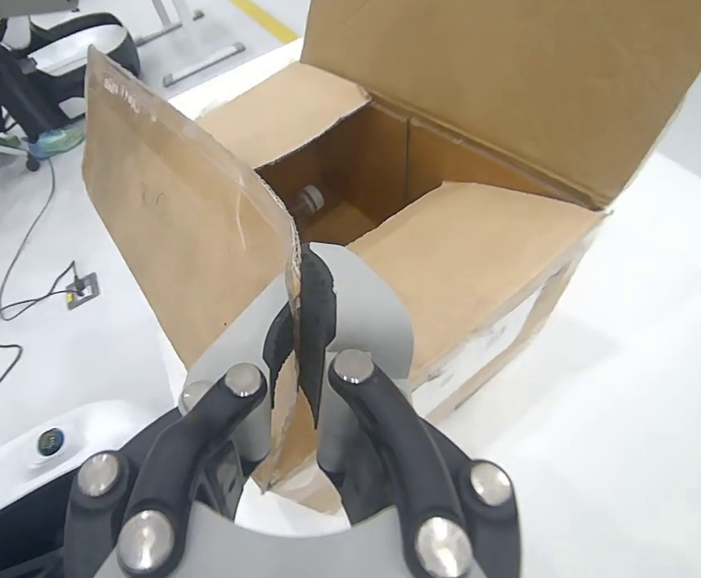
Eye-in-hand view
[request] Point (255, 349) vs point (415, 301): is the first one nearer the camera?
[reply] yes
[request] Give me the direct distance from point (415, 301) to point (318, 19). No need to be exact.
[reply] 302 millimetres
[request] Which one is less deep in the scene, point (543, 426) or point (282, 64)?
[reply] point (543, 426)
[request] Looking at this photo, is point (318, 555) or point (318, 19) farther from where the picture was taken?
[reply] point (318, 19)
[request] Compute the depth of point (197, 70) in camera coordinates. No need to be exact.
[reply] 1962 millimetres
